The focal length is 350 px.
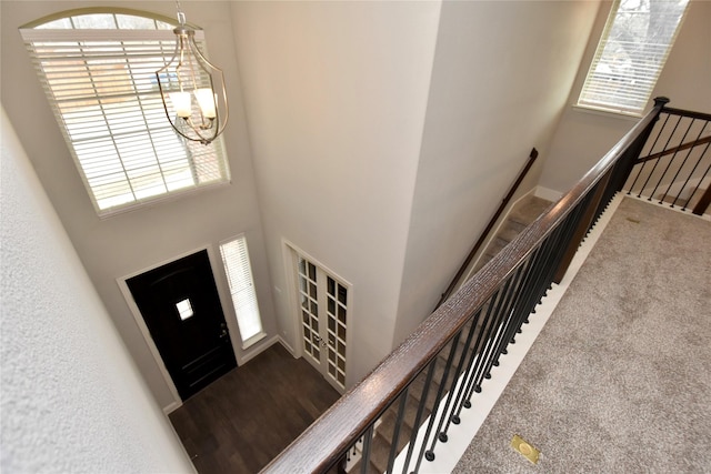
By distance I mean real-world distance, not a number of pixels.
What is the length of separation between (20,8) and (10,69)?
17.1 inches

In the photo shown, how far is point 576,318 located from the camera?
2096mm

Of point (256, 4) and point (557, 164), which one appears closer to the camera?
point (256, 4)

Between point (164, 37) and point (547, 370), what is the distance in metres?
3.88

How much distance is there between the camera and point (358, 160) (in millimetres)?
2900

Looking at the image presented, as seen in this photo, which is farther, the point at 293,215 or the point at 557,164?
the point at 557,164

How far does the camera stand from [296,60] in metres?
2.99

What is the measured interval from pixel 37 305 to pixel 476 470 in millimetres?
1490

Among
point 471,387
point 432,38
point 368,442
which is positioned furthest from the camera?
point 432,38

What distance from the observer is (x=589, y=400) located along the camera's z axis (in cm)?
163

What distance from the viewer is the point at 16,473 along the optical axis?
10.5 inches

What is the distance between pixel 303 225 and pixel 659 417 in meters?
3.19

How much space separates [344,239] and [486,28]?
2079 millimetres

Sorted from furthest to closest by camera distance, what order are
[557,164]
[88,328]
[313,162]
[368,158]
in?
[557,164] → [313,162] → [368,158] → [88,328]

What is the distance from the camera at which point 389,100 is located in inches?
97.5

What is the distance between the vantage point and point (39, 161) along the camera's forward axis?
286 cm

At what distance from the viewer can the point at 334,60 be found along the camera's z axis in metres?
2.68

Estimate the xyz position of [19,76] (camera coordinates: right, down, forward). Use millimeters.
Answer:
(-2533, -1214, 2615)

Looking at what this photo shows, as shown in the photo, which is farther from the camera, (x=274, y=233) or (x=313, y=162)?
(x=274, y=233)

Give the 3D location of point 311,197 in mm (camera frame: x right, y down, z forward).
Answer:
(-453, -413, 3584)

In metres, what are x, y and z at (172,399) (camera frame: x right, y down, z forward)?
(-2.40, 2.13, 4.55)

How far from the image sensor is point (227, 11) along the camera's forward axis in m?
3.38

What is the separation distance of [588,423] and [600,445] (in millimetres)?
93
